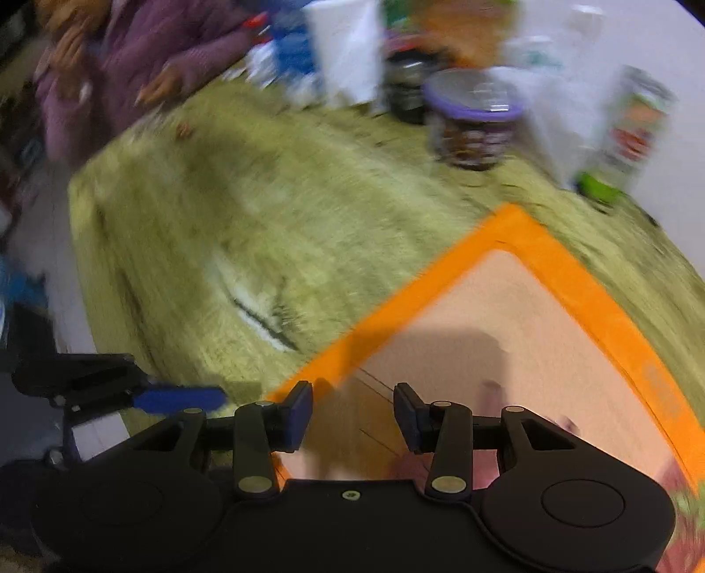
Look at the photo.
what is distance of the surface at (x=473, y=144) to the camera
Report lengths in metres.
0.287 m

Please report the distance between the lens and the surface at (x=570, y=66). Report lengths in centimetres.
19.0 cm

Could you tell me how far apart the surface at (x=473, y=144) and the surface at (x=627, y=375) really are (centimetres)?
25.3 cm

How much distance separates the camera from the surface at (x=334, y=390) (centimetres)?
18.4 cm

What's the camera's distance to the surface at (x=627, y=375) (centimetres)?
16.6 cm

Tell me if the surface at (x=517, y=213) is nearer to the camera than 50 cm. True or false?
True

